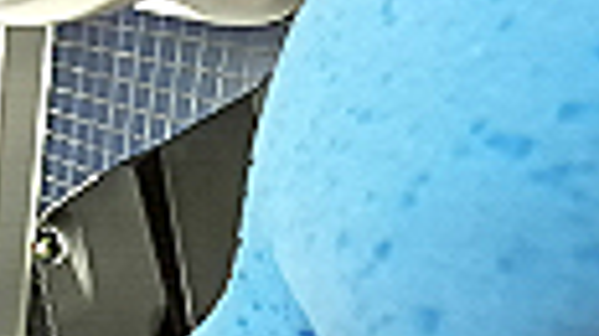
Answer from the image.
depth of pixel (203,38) 80.9 cm
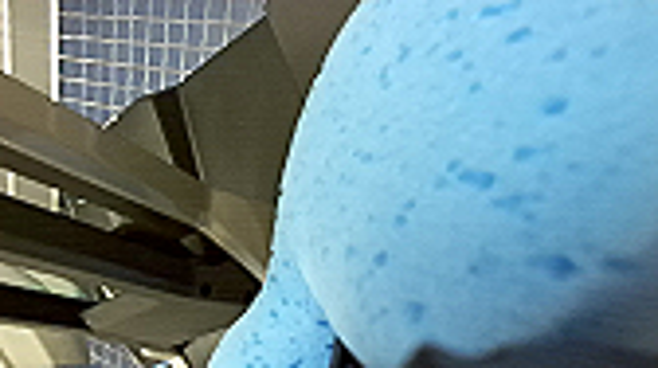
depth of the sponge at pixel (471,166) 5.3 cm
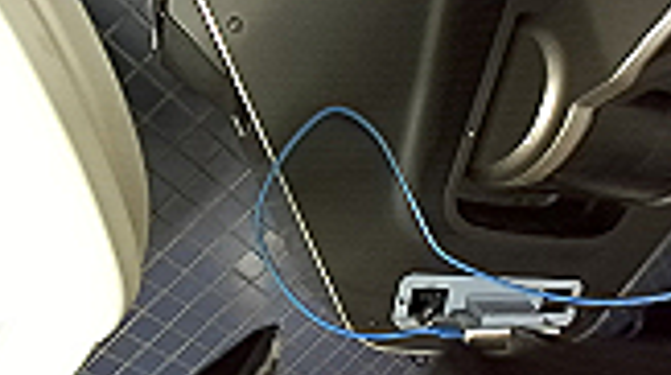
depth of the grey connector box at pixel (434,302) 34.4 cm
